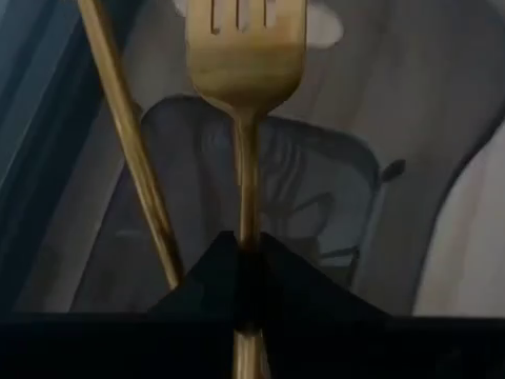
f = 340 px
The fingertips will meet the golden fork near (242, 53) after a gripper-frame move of 0.4 centimeters left, 5.9 centimeters up and 0.9 centimeters back.
